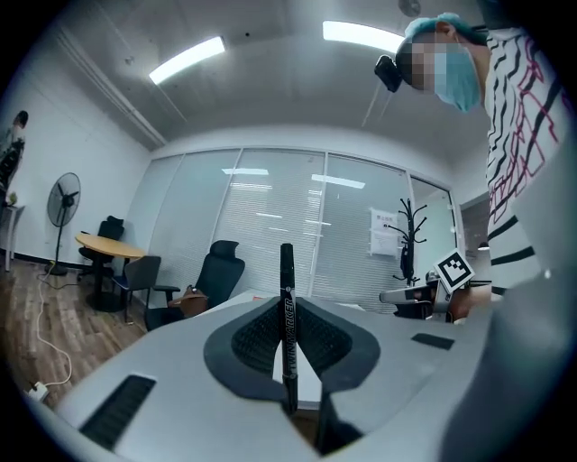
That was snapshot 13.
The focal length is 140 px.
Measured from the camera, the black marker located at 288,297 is 0.1 meters away.
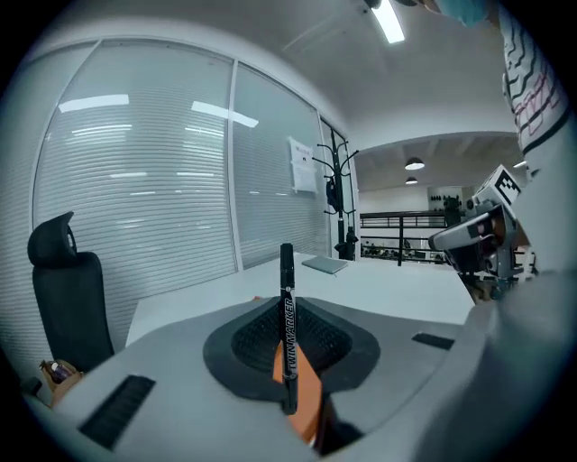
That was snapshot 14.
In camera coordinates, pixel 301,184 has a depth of 1.2 meters.
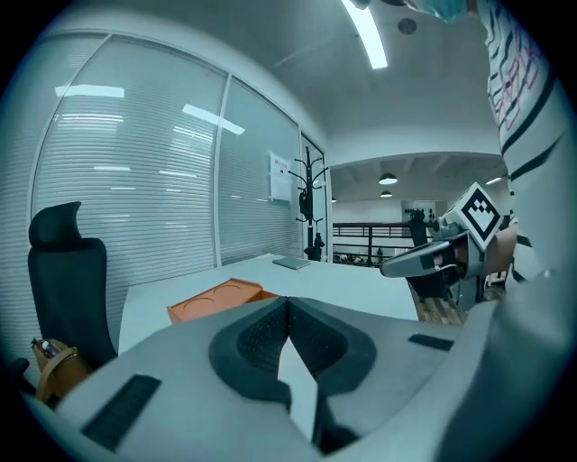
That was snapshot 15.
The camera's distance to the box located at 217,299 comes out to 0.3 meters.
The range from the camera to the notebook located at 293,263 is 0.9 meters.
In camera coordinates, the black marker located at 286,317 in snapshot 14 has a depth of 0.1 meters.
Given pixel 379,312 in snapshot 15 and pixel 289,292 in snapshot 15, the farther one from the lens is pixel 289,292 in snapshot 15.
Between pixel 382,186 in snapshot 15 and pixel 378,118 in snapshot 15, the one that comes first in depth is pixel 378,118 in snapshot 15.
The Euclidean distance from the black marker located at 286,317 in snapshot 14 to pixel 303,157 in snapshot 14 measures 1.3 meters.
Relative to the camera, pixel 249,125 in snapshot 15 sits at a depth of 1.0 meters.
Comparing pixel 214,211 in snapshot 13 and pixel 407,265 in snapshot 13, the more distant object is pixel 214,211 in snapshot 13.
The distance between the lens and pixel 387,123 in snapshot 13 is 1.6 meters.
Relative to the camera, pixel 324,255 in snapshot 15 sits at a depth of 2.5 meters.
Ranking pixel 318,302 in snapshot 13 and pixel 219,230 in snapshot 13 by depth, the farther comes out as pixel 219,230 in snapshot 13.
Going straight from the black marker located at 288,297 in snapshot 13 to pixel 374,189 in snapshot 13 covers 1.7 meters.
